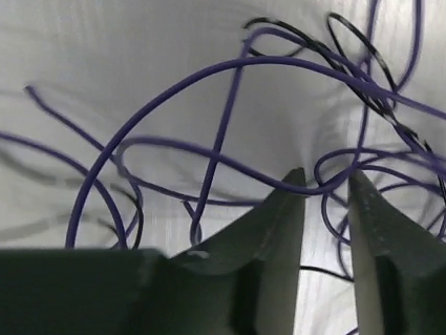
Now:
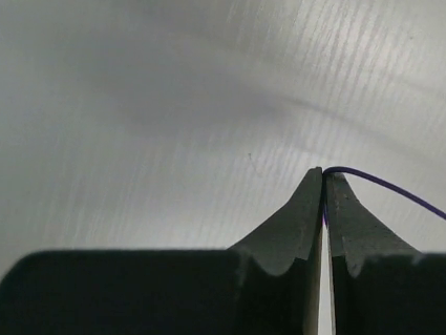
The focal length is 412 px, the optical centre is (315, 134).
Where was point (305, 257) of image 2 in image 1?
on the gripper
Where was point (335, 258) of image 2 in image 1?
on the gripper
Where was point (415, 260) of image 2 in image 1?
on the gripper
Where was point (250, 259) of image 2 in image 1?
on the gripper
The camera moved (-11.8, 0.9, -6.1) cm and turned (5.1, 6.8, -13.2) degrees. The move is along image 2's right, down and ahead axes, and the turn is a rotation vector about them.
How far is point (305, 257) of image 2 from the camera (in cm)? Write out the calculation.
Same point in image 1: it moves with the camera, so can't triangulate
Estimated depth: about 7.3 cm
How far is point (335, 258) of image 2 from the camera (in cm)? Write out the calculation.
Same point in image 1: it moves with the camera, so can't triangulate
Estimated depth: about 7.3 cm
